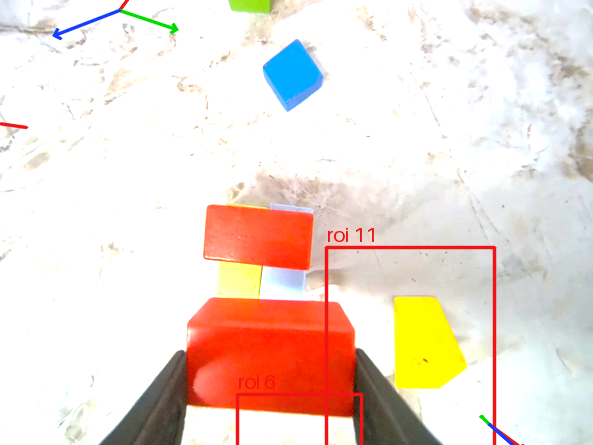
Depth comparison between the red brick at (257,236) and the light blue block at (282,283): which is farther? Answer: light blue block
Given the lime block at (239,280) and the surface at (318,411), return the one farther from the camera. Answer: lime block at (239,280)
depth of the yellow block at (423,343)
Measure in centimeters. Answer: 16.1
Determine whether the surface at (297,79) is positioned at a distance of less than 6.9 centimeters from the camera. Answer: No.
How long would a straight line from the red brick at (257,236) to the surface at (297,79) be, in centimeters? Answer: 10.3
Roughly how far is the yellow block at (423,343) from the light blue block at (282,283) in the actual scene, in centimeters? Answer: 9.1
